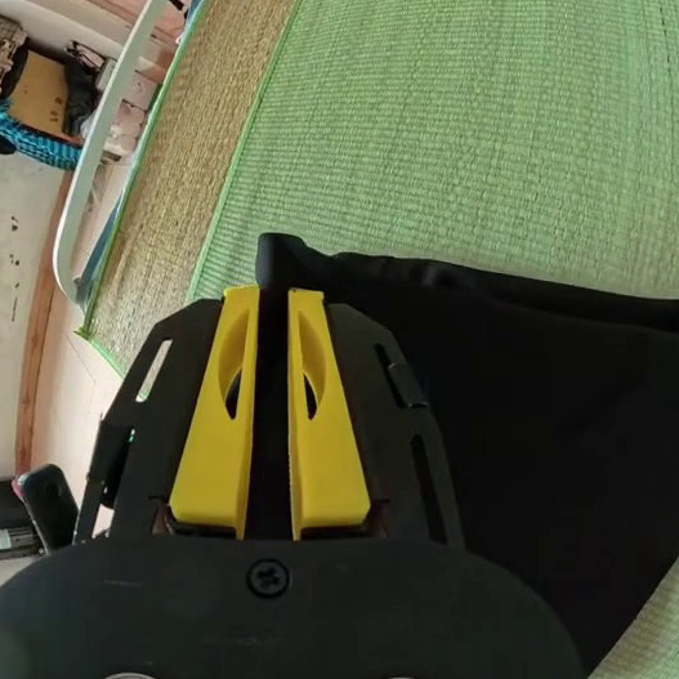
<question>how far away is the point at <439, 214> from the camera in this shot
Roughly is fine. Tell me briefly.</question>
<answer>That's 28 cm.</answer>
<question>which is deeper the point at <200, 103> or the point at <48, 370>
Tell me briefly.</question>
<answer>My answer is the point at <48, 370>.</answer>
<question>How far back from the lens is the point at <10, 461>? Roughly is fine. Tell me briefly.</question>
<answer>I'd estimate 224 cm.</answer>
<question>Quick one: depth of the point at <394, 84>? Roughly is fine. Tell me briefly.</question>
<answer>29 cm or so.</answer>
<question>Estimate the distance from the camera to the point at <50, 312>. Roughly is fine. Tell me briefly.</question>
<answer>214 cm.</answer>
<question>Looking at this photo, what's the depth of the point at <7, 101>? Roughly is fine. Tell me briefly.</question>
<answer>It's 99 cm away.</answer>
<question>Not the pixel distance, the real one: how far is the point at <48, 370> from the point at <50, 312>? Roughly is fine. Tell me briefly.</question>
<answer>approx 45 cm</answer>
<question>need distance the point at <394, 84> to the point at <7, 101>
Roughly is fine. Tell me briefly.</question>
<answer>I'd say 197 cm.</answer>
